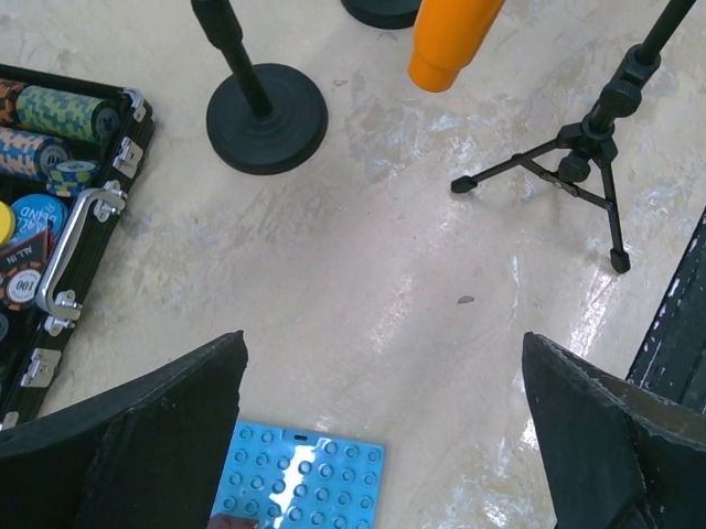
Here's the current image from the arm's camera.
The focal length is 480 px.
how far sideways is the small black tripod stand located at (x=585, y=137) from the tool tip
Answer in centimetres. No need to be exact. 13 right
Determine the axial distance between the fingertips and the small black tripod stand. Answer in centimetres. No need to be exact. Leave out the unit. 20
Along the gripper's forward direction, how far do the fingertips have left to the orange microphone in centimetres? No need to be exact. Leave out the unit. 12
How far is the blue studded plate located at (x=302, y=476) from where the picture was taken in centimetres? No need to be exact. Leave out the unit. 34
